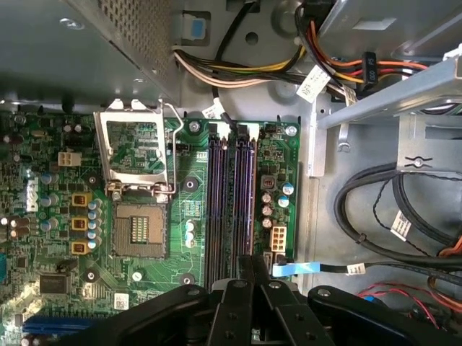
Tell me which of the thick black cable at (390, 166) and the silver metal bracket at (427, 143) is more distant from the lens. The thick black cable
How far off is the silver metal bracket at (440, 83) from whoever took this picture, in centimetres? 8.4 centimetres
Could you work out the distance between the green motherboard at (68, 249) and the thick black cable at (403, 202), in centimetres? 25.0 centimetres
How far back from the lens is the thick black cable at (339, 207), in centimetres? 22.4 centimetres
